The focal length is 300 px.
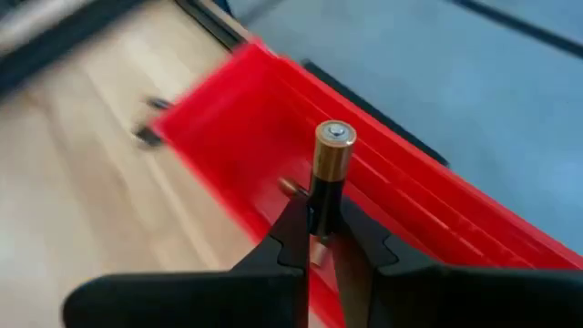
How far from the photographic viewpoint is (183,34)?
0.41 meters

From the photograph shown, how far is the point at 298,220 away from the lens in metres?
0.08

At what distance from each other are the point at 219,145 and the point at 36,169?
267 millimetres

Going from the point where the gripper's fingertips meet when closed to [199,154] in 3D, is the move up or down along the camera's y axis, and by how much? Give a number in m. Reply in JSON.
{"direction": "up", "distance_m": 0.025}

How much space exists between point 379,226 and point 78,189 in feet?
1.18

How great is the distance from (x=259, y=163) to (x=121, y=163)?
167 mm

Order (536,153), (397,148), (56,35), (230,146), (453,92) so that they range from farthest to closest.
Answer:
1. (453,92)
2. (536,153)
3. (56,35)
4. (230,146)
5. (397,148)

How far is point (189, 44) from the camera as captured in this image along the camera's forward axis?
39.6 centimetres

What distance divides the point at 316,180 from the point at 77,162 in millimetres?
366

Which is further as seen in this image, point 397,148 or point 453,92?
point 453,92

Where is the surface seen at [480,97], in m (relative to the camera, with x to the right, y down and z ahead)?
(0.676, -0.233, 1.043)

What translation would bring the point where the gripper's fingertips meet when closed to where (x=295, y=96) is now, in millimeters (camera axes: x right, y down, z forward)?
(-6, -71, 125)

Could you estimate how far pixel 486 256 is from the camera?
7.04 inches

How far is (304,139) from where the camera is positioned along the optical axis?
0.904 ft

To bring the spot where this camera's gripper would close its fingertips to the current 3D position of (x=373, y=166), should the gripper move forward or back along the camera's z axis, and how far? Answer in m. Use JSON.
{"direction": "forward", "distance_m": 0.104}

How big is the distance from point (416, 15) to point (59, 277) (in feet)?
4.73

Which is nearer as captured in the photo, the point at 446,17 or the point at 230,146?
the point at 230,146

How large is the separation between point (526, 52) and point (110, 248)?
55.18 inches

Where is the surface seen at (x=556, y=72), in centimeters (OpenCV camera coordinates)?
(93.4, -31.6, 103.1)

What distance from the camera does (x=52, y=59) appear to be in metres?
0.44

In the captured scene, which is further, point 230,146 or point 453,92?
point 453,92

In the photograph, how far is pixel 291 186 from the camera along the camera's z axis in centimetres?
26.5

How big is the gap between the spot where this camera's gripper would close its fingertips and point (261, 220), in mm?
149

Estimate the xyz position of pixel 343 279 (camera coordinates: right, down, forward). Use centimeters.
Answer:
(1.5, 3.3, 8.3)

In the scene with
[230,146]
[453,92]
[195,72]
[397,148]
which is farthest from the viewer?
[453,92]

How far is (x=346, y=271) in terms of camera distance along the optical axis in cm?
8.1

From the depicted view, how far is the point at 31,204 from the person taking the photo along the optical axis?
333 mm
